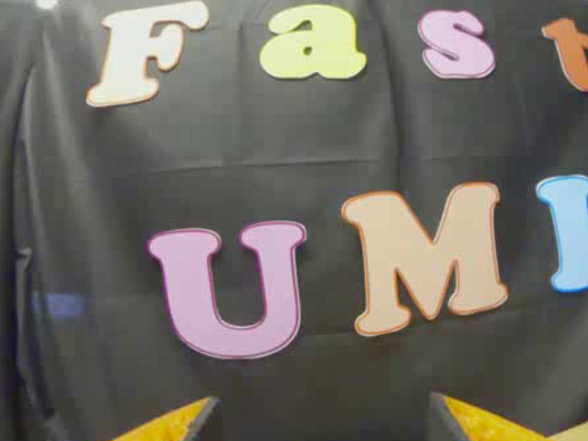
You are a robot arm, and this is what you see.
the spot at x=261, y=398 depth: 0.80 m
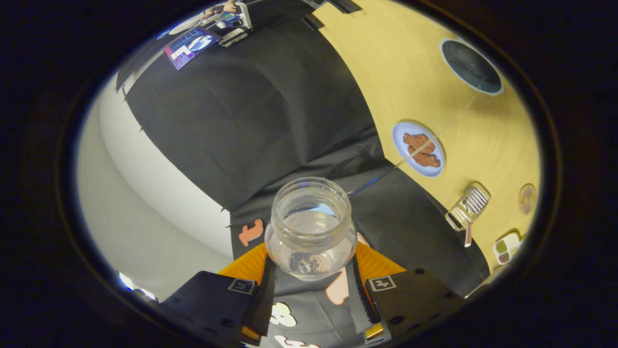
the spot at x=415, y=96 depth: 0.28 m
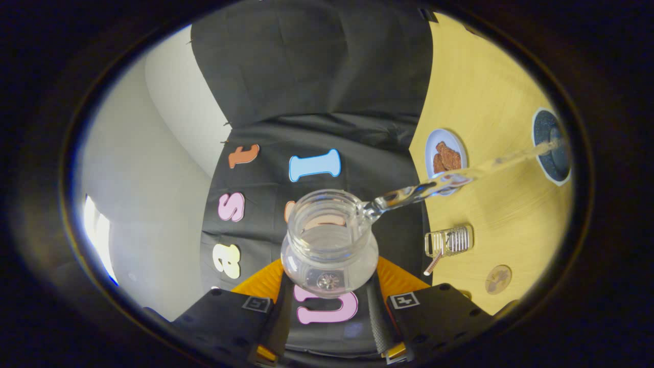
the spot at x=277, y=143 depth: 1.12 m
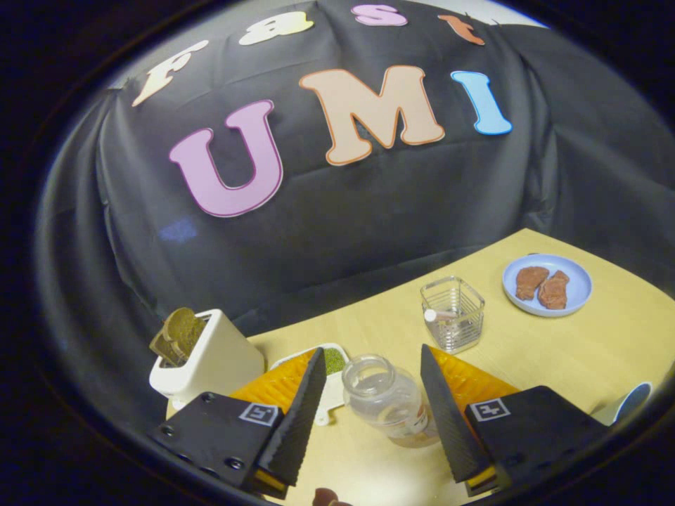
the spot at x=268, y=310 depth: 0.66 m
